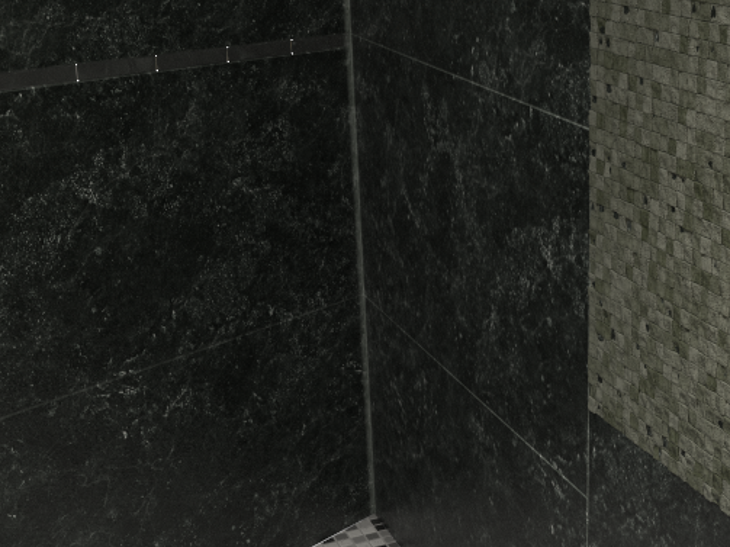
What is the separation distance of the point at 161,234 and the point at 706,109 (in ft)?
4.13

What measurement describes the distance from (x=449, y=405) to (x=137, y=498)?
0.59m

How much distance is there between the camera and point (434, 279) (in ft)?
7.70

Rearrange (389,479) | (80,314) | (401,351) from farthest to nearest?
(389,479) → (401,351) → (80,314)

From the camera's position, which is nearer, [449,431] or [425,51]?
[425,51]

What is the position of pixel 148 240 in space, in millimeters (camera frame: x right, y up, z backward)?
(-366, 58, -2394)

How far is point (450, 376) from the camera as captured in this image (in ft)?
7.67

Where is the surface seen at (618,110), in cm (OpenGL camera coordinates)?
(32, 21, -159)

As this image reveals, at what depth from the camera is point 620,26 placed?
5.10ft

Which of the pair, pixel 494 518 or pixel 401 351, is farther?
pixel 401 351

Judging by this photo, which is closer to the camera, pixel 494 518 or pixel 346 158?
pixel 494 518

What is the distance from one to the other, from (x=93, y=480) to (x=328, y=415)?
0.55 metres

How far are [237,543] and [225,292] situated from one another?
1.72 feet

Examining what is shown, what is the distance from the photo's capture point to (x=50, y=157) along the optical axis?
2.23 metres

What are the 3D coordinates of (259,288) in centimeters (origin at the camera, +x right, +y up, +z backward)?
(-20, -3, -259)

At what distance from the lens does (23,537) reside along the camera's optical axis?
2337mm

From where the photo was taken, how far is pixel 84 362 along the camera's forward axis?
2352 mm

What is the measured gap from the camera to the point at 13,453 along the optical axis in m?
2.29

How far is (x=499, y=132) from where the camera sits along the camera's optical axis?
1969mm

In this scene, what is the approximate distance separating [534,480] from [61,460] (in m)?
0.84

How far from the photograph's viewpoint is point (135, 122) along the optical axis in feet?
7.65

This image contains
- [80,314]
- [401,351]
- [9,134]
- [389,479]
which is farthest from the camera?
[389,479]

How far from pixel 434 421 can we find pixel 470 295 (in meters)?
0.37
